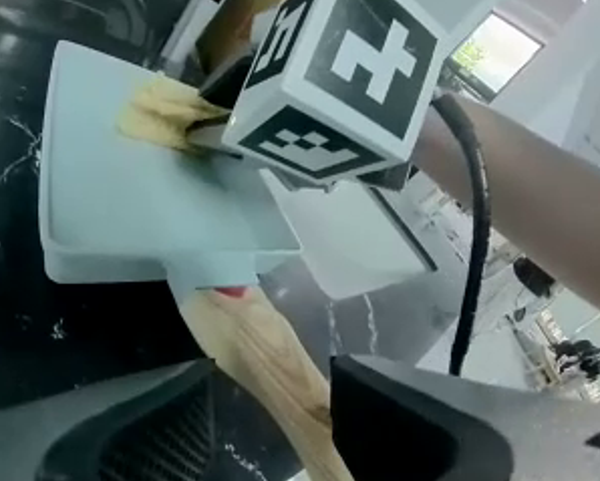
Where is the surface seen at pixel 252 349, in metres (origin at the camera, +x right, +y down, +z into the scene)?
(-0.018, 0.044, 0.118)

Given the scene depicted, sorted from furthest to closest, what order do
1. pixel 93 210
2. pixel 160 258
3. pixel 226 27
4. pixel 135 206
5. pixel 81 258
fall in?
pixel 226 27
pixel 135 206
pixel 93 210
pixel 160 258
pixel 81 258

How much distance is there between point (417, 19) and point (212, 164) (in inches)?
8.10

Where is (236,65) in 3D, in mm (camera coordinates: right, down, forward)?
(-47, -134, 207)

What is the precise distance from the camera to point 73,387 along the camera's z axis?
0.099 meters

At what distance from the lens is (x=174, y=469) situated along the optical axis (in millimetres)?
70

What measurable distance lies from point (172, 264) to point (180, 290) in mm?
13

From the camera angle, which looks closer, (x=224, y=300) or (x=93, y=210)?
(x=224, y=300)

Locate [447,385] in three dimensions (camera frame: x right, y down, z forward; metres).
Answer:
(0.037, 0.037, 0.071)

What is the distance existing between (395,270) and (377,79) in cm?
36.3

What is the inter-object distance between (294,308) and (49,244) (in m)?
0.173

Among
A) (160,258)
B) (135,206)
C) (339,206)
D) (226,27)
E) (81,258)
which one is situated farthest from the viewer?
(226,27)

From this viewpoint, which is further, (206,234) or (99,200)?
(206,234)

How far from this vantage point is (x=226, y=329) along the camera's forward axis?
0.122m

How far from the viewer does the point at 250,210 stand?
0.777 feet

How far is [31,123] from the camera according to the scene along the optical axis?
0.154 metres

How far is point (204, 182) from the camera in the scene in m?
0.240

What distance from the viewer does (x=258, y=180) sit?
24.6 centimetres

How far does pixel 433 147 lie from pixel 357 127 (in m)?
0.108

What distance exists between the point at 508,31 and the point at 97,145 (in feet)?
17.783

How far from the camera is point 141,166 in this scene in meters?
0.205

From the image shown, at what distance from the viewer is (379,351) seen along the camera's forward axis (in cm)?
27.0

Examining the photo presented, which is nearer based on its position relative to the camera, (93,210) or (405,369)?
(405,369)
